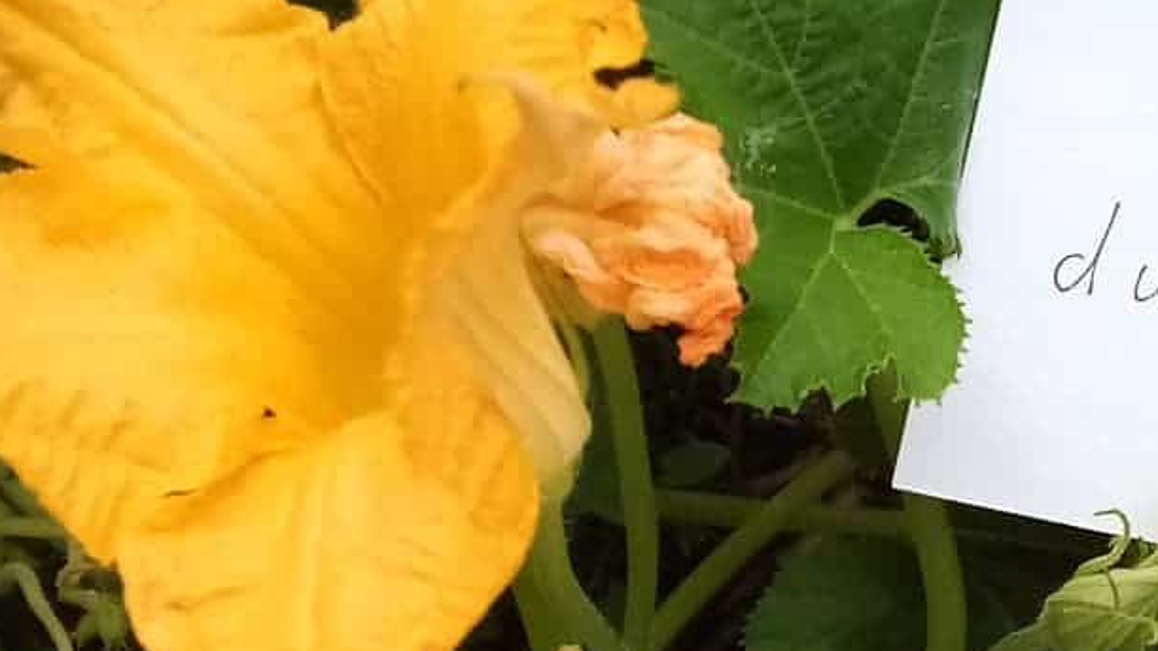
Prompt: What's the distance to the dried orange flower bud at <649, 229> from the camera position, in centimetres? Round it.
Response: The dried orange flower bud at <649, 229> sits about 43 centimetres away.

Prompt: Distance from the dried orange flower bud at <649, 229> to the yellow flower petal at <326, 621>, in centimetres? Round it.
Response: 7 centimetres or so.

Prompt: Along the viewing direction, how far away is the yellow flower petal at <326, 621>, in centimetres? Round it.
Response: Close to 41 centimetres.

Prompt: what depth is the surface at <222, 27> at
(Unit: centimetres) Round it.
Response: 46 centimetres, roughly.

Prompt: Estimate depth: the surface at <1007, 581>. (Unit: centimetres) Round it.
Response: The depth is 57 centimetres.

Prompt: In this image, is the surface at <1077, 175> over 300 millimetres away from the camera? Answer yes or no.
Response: Yes

